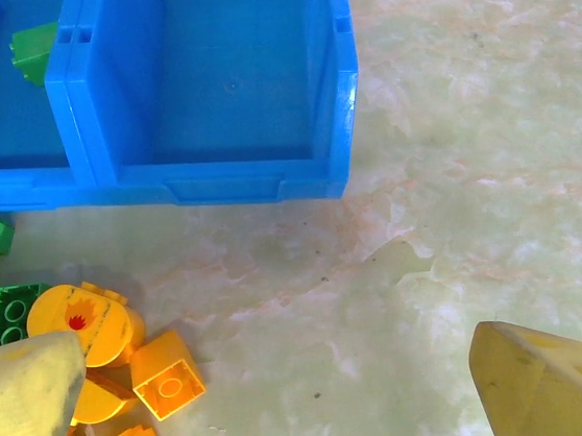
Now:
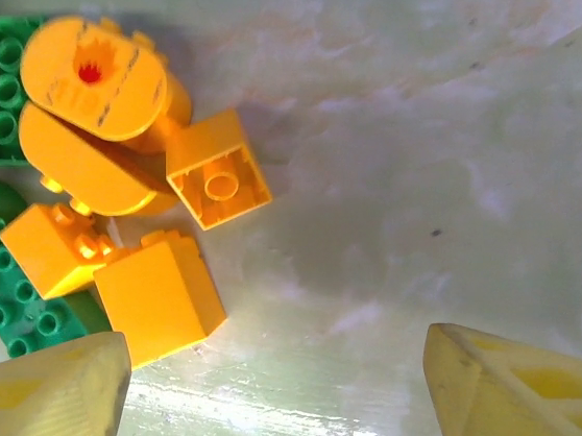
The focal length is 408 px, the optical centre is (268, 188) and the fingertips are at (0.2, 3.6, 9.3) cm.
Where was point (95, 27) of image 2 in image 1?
[79, 290]
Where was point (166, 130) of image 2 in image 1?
[129, 351]
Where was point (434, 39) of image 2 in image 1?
[297, 264]
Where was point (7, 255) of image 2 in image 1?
out of view
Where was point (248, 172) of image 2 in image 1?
[188, 375]
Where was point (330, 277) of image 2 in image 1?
out of view
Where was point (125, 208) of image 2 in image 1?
[104, 416]
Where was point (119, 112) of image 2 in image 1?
[98, 347]
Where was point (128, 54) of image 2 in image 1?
[103, 306]
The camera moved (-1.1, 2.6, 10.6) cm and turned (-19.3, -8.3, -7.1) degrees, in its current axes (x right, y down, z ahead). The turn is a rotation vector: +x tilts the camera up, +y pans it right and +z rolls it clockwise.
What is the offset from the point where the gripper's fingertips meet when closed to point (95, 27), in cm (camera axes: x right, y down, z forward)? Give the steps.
Same point in image 1: (79, 290)
Lens distortion: small
Without the rotation = (79, 290) rotated by (19.3, 8.3, 7.1) degrees = (147, 130)
Disparity in y = 130 - 27 = 103 px
Pixels from centre = 130 - 188 = -58 px
Depth = (focal length × move down - pixels from centre × move ahead) / disparity = (408 × 2.6 - (-58) × 10.6) / 103 = (1060.8 - (-614.8)) / 103 = 1675.6 / 103 = 16.3 cm
Right of the camera = (x - centre x) × depth / focal length = (95 - 268) × 16.3 / 408 = -6.9 cm
Down from the camera = (y - centre y) × depth / focal length = (27 - 188) × 16.3 / 408 = -6.4 cm
Offset = (right, down, depth) - fingertips = (-6.9, -6.4, 16.3) - (0.2, 3.6, 9.3) = (-7.1, -10.0, 7.0) cm
Between the fingers? no
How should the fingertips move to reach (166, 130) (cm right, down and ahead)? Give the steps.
Same point in image 1: (129, 351)
Lens distortion: small
Without the rotation = (129, 351) rotated by (19.3, 8.3, 7.1) degrees = (190, 190)
Disparity in y = 190 - 130 = 60 px
Pixels from centre = 190 - 188 = 2 px
Depth = (focal length × move down - pixels from centre × move ahead) / disparity = (408 × 2.6 - 2 × 10.6) / 60 = (1060.8 - 21.2) / 60 = 1039.6 / 60 = 17.3 cm
Right of the camera = (x - centre x) × depth / focal length = (166 - 268) × 17.3 / 408 = -4.3 cm
Down from the camera = (y - centre y) × depth / focal length = (130 - 188) × 17.3 / 408 = -2.5 cm
Offset = (right, down, depth) - fingertips = (-4.3, -2.5, 17.3) - (0.2, 3.6, 9.3) = (-4.5, -6.1, 8.0) cm
Between the fingers? no
